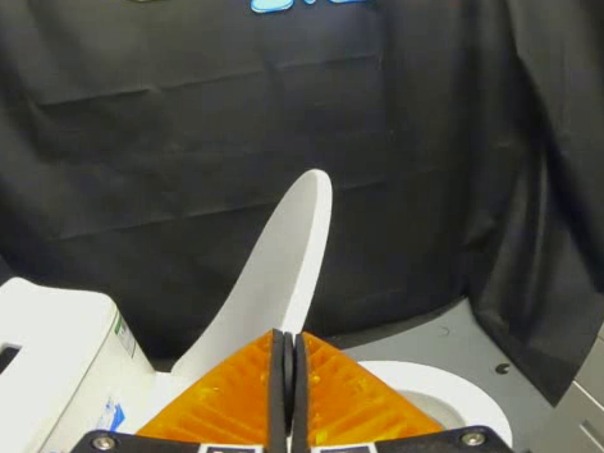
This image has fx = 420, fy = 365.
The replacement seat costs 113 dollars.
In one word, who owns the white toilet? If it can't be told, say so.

Unknown

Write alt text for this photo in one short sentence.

A robot gripper with orange fingers faces a white toilet with its lid up, in front of a black curtain.

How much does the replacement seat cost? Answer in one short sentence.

The replacement seat costs 113 dollars.

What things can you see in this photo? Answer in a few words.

Toilet, black cloth, orange gripper fingers, grey floor

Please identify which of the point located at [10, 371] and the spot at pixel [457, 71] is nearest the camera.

point located at [10, 371]

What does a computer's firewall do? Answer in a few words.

Filters network traffic

